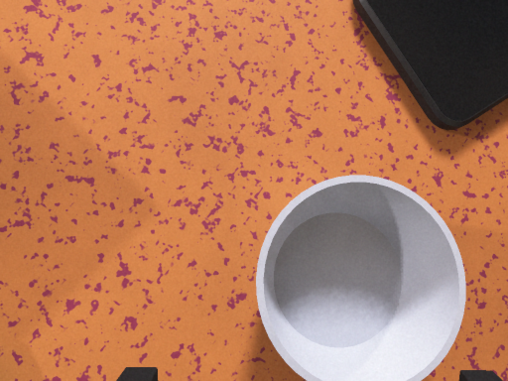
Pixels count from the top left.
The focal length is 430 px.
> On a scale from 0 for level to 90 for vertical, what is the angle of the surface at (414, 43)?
0 deg
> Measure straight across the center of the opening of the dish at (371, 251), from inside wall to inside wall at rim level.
0.064 m
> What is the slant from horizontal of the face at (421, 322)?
72 deg
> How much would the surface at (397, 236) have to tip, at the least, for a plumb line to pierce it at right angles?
71 deg
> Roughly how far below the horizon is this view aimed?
78 deg
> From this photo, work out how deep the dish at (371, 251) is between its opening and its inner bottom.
0.025 m
